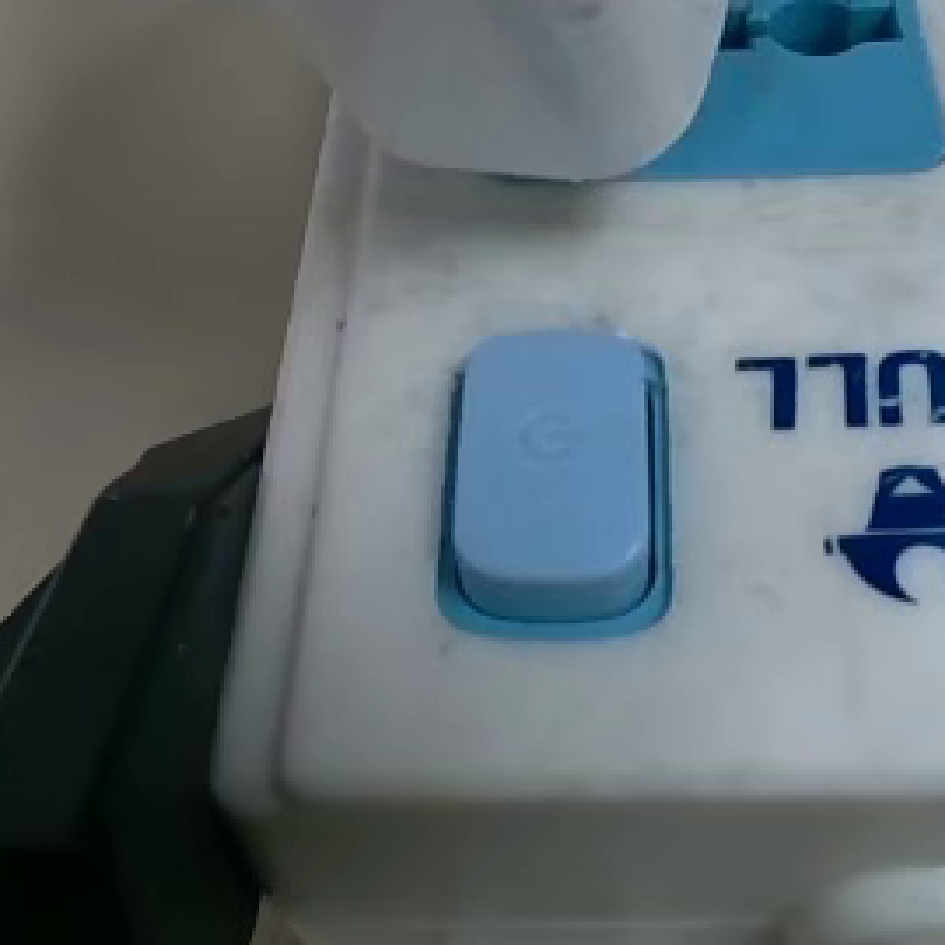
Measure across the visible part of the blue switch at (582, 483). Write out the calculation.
Actual span ≈ 1.2 cm
Opposite edges: (449, 483), (663, 483)
Span in pixels = 663 - 449 = 214 px
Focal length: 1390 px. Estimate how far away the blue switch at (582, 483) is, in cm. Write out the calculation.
Depth = focal length * actual span / span in pixels = 1390 * 1.2 / 214 = 7.8 cm
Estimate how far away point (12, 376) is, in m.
0.131
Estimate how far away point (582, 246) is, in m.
0.090
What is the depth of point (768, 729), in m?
0.070
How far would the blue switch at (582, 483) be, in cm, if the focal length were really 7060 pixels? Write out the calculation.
Depth = focal length * actual span / span in pixels = 7060 * 1.2 / 214 = 39.6 cm
